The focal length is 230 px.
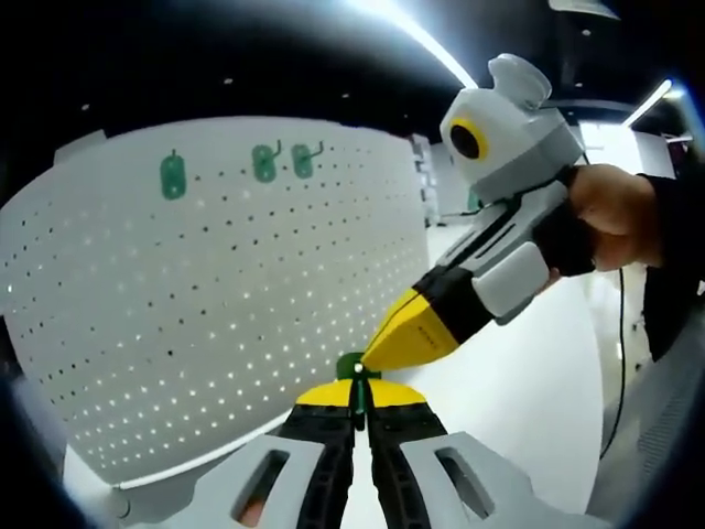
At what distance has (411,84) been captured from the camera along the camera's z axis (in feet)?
8.58

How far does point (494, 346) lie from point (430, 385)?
136 mm

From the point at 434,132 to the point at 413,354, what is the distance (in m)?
5.19

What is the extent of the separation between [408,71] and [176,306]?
3.58 m

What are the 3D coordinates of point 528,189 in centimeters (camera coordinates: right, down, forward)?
(8.8, -4.1, 9.1)

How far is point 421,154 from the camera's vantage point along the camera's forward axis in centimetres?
394.8

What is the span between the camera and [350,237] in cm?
32.5

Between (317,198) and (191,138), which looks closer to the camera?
(191,138)

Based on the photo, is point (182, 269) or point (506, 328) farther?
point (506, 328)

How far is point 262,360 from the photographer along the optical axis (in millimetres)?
241

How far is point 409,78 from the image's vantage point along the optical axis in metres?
2.47

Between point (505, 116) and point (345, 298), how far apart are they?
11.29 inches

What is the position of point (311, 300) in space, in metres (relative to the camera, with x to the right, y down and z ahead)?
(-0.055, 0.039, 0.286)

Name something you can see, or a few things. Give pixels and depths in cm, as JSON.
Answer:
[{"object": "white pegboard", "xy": [221, 298], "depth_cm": 20.8}, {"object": "white table", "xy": [519, 396], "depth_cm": 21.1}]

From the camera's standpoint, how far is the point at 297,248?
269 millimetres

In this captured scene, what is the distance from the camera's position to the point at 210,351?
0.20 meters

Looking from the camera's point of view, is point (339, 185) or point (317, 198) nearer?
point (317, 198)

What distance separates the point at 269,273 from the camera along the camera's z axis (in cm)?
24.5
